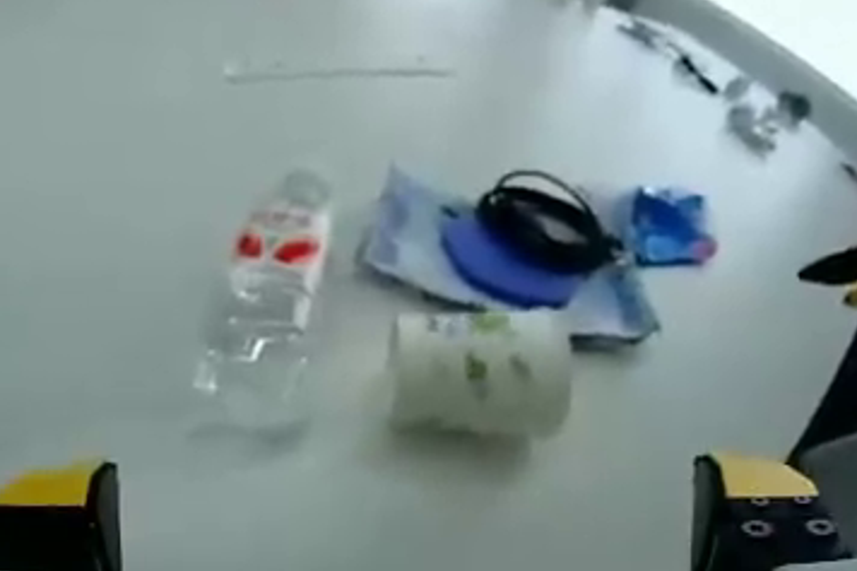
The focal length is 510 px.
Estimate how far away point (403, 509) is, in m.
0.224
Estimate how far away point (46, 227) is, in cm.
30.3
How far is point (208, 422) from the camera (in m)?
0.236
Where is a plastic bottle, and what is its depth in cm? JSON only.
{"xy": [253, 360], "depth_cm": 22.1}
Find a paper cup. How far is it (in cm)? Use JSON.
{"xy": [489, 372], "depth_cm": 22.8}
